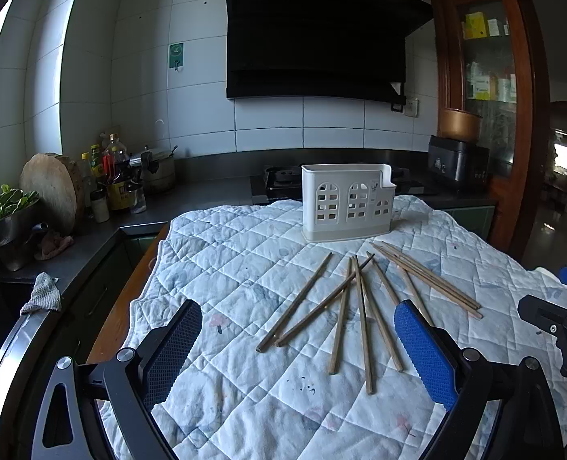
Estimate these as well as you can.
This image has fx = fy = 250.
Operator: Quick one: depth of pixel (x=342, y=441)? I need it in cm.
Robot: It's about 15.0 cm away.
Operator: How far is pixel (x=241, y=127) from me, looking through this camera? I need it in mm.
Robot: Looks like 1102 mm.
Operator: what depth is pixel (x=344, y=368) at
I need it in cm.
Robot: I'd say 22.4 cm.
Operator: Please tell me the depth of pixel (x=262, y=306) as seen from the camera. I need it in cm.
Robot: That's 32.3 cm.
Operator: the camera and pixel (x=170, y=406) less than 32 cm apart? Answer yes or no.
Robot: Yes
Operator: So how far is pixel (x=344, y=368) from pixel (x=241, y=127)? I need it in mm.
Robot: Roughly 1112 mm.
